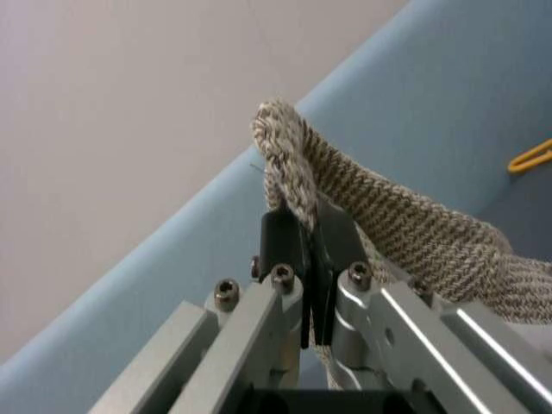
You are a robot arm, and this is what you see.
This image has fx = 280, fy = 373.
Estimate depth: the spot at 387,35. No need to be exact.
23 inches

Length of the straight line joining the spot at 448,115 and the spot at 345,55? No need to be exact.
10 inches

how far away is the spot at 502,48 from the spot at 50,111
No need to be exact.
39 inches

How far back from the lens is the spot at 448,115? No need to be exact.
23 inches

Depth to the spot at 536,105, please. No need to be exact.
23 inches

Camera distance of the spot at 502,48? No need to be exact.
23 inches

